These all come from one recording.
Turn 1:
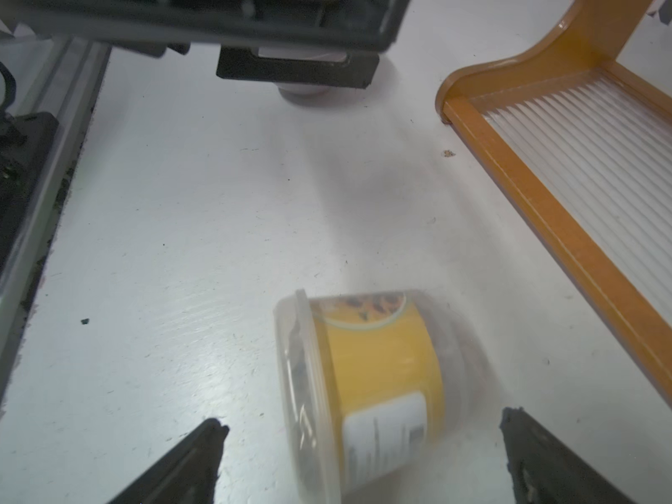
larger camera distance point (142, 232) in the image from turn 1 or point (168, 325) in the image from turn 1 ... point (142, 232) in the image from turn 1
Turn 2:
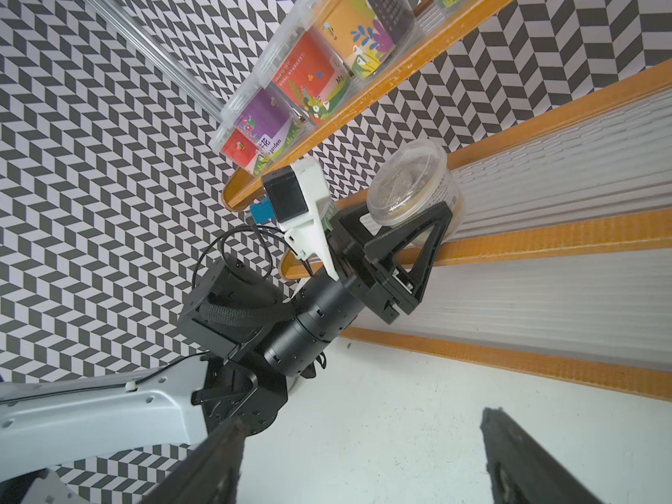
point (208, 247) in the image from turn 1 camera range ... 21.3 cm
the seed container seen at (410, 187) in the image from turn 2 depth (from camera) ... 23.7 cm
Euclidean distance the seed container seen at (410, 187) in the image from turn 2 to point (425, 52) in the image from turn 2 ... 9.3 cm
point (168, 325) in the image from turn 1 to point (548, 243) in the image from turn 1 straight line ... 25.1 cm
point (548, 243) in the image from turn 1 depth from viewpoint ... 18.0 cm
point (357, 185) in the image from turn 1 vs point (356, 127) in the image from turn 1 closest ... point (357, 185) in the image from turn 1
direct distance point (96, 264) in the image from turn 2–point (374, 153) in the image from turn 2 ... 64.1 cm
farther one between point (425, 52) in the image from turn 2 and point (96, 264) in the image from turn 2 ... point (96, 264) in the image from turn 2
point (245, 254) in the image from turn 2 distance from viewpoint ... 80.6 cm
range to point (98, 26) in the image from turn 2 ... 61.7 cm
